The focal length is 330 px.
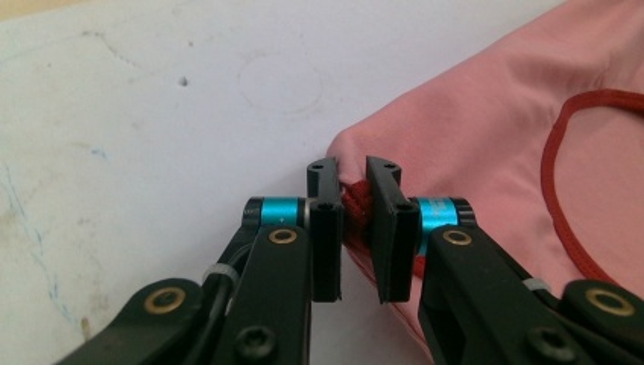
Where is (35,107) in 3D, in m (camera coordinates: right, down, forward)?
(-0.143, -0.038, 0.163)

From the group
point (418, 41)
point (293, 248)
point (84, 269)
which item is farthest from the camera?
point (418, 41)

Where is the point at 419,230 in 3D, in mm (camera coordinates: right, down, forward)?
(25, 12, 83)

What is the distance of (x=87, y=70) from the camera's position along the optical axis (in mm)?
180

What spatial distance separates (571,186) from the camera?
7.21 inches

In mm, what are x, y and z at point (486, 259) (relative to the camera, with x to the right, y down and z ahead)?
(33, 15, 65)

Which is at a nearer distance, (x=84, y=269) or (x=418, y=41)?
(x=84, y=269)

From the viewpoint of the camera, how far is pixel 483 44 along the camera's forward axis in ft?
0.810

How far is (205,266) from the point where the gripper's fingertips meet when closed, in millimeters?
68

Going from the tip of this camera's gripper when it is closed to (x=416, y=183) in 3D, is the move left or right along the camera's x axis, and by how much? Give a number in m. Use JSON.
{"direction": "right", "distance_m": 0.036}

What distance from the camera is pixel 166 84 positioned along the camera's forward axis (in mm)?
183

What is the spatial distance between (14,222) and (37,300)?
0.036m

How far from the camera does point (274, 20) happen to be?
0.736 feet

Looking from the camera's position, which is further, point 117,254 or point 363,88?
point 363,88

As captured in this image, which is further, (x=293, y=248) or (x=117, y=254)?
(x=117, y=254)

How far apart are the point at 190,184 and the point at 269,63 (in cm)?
9.4

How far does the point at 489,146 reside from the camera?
6.99 inches

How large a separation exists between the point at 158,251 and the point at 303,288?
0.103 m

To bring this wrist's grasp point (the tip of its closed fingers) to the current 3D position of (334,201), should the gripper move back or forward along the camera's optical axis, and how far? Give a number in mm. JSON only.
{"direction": "back", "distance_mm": 29}

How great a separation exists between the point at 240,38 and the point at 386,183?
164mm

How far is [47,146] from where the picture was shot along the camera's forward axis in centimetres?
15.4

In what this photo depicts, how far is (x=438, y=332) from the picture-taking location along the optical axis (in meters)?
0.072

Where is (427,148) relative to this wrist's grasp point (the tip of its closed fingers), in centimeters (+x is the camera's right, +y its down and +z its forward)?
(4.4, -2.5, 5.3)

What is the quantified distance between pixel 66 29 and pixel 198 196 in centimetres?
14.1

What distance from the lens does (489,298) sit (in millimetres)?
55

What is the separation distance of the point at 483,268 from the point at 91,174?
0.537ft

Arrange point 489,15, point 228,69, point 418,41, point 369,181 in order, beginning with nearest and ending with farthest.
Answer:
point 369,181, point 228,69, point 418,41, point 489,15
